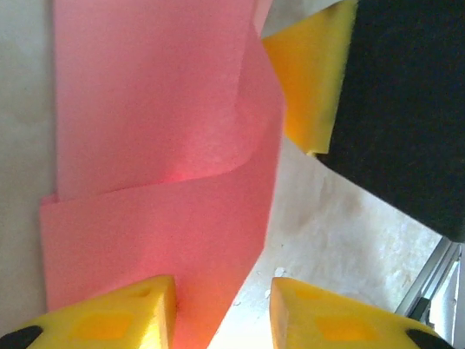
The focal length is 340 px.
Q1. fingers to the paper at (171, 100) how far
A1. 6.2 cm

